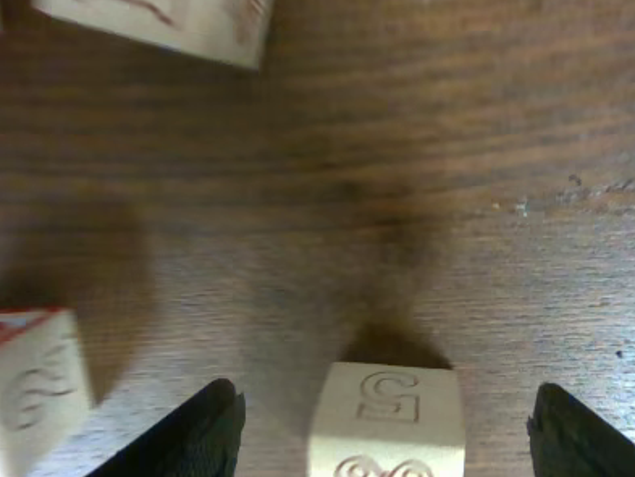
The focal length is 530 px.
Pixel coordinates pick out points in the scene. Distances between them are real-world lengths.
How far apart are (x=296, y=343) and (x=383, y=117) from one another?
0.203 feet

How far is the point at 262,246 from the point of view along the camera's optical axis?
0.134m

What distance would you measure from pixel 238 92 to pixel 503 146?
64 mm

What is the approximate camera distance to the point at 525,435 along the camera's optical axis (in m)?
0.132

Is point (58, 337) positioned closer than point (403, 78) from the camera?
No

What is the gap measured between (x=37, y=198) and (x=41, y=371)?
0.044 metres

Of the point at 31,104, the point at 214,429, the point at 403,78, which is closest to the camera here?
the point at 214,429

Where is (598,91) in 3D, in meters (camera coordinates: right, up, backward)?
(0.063, 0.033, -0.110)

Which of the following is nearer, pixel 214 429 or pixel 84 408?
pixel 214 429

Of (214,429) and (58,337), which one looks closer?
(214,429)

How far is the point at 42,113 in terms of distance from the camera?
0.452ft

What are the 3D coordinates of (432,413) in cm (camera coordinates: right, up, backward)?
(2.5, -3.7, -11.1)

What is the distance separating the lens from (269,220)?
13.3 cm

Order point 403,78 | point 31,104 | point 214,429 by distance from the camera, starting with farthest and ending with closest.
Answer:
point 31,104 → point 403,78 → point 214,429

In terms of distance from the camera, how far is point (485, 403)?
13.2 cm

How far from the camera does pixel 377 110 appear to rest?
0.121 m

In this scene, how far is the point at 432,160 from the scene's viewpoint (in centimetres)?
12.1

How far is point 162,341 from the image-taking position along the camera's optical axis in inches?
5.77

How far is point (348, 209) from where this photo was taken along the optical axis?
0.419 feet

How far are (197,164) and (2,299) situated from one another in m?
0.068

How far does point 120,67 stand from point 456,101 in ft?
0.265

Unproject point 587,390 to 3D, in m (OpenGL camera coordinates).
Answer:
(0.068, -0.038, -0.126)

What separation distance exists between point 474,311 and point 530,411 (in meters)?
0.031
